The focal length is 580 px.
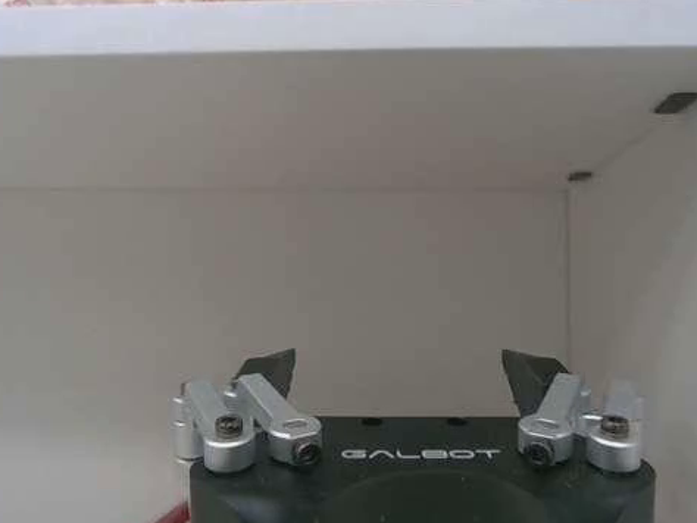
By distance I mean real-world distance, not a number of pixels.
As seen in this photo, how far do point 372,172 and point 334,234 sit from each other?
74mm

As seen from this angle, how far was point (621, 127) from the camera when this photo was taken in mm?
259

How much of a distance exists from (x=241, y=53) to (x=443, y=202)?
25.2 centimetres

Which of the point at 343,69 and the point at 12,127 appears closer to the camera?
the point at 343,69

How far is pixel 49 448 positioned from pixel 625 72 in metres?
0.467

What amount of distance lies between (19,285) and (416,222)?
12.34 inches

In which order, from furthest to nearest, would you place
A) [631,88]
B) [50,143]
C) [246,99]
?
[50,143], [246,99], [631,88]

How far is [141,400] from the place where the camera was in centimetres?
44.6

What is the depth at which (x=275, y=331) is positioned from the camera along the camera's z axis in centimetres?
43.6

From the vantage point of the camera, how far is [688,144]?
22.1 centimetres

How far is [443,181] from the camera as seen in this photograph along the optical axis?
394 mm

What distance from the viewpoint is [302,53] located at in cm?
19.3

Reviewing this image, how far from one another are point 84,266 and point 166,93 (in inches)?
10.40

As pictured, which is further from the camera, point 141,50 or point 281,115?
point 281,115

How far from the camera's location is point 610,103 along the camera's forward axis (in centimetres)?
22.9

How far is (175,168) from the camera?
375mm

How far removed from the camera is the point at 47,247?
1.501 feet

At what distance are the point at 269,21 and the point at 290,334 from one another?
27.8 centimetres

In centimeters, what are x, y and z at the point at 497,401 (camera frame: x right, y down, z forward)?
(10.8, 10.1, 41.5)

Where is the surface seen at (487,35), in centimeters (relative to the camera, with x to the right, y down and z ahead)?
(4.6, -7.4, 18.4)

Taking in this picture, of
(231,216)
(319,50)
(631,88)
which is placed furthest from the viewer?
(231,216)

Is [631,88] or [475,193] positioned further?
[475,193]

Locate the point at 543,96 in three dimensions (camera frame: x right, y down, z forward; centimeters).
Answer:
(7.8, -6.7, 22.5)
